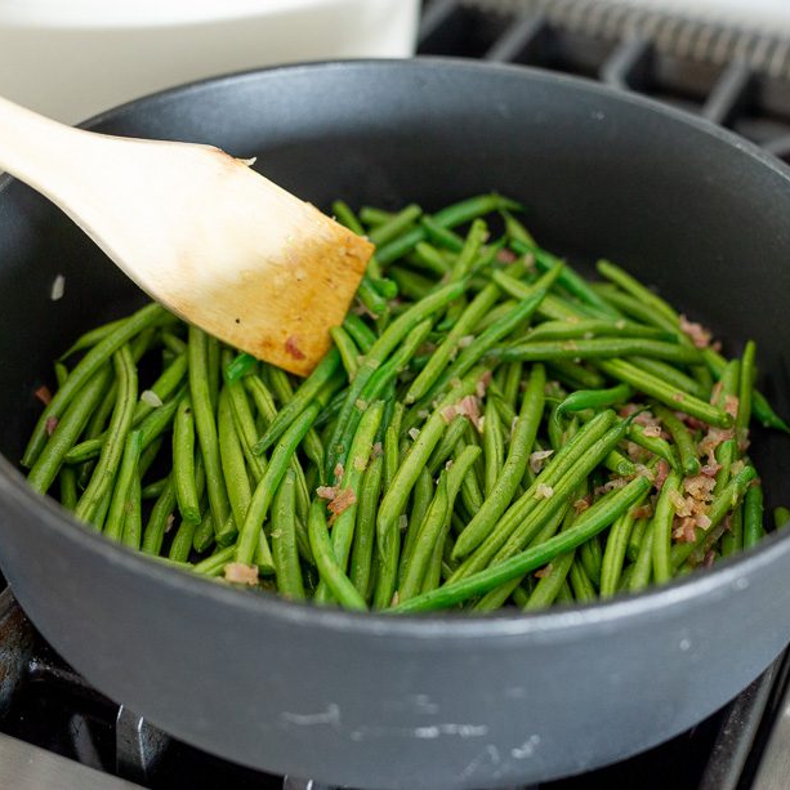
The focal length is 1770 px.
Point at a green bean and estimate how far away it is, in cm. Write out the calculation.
Position in the image: (531, 554)
Endpoints: (395, 611), (650, 487)
Size in pixels = √((650 - 395)² + (611 - 487)²) = 284 px
Physical size ≈ 8.4 cm
Depth = focal length × physical size / size in pixels = 1770 × 8.4 / 284 = 52.4 cm
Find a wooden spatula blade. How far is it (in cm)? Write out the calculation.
Position in the image: (224, 246)
Endpoints: (93, 156), (343, 316)
Size in pixels = √((343 - 93)² + (316 - 156)²) = 297 px
Physical size ≈ 9.6 cm
Depth = focal length × physical size / size in pixels = 1770 × 9.6 / 297 = 57.2 cm
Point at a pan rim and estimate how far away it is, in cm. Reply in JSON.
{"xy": [425, 621], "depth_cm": 42.3}
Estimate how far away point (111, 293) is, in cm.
62.6
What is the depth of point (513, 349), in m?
0.608
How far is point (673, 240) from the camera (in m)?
0.653
